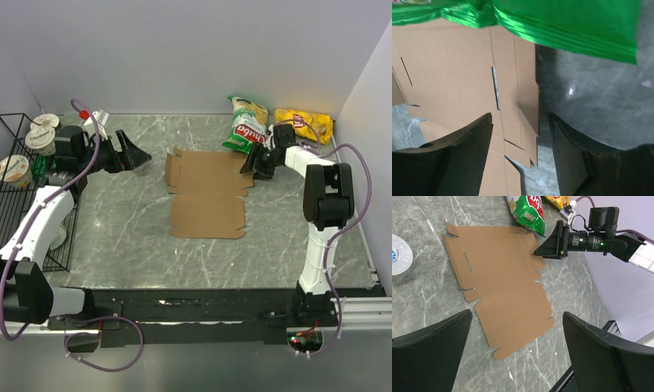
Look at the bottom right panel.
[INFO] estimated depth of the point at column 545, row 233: 0.625 m
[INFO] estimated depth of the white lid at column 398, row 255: 0.256 m
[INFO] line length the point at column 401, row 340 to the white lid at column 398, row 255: 0.244 m
